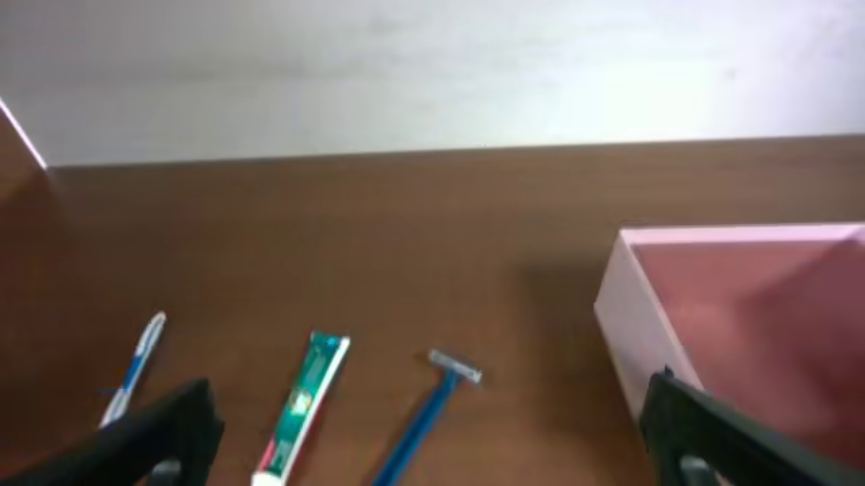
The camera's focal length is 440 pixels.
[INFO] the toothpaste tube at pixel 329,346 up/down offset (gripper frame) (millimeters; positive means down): 163
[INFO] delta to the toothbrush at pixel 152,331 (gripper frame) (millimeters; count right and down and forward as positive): -244, 163, 236
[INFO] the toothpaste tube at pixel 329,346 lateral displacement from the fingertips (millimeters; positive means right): -85
